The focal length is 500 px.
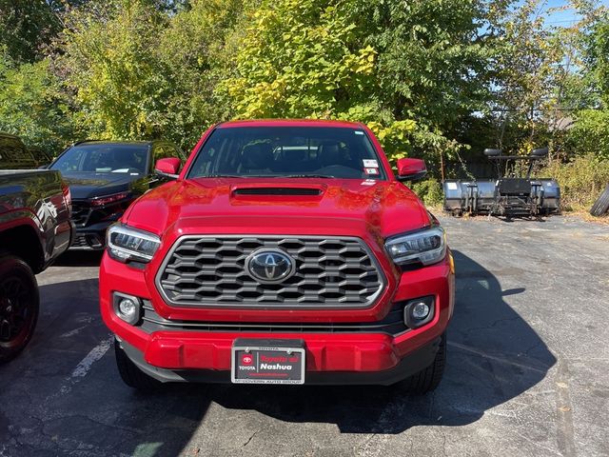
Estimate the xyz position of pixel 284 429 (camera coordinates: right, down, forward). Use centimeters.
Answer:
(-12, 119, 297)

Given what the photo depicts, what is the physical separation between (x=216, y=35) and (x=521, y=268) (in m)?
16.8

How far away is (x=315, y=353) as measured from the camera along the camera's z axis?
8.27 ft

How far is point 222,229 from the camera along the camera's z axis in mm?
2582

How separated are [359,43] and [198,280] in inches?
405

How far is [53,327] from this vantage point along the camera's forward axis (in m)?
4.59

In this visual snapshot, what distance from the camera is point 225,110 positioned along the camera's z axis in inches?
556

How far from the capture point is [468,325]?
468 centimetres

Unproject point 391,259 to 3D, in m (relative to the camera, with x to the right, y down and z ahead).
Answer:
(0.46, 0.16, 2.66)

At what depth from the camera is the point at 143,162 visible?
303 inches

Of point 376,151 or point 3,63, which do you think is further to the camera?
point 3,63

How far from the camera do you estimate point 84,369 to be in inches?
147

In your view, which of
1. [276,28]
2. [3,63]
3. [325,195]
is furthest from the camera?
[3,63]

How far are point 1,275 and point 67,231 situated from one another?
1.08m

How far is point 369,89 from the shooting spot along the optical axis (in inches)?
458

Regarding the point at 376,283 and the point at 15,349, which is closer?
the point at 376,283

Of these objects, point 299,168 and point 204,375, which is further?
point 299,168

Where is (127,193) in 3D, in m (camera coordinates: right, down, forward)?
(-2.36, -0.46, 6.72)

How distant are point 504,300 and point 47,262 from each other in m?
4.54

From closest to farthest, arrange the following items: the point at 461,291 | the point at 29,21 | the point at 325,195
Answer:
the point at 325,195 → the point at 461,291 → the point at 29,21

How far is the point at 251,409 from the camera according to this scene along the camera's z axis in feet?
10.5

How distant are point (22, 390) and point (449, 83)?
36.2 feet

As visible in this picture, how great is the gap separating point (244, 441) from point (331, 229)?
1322mm
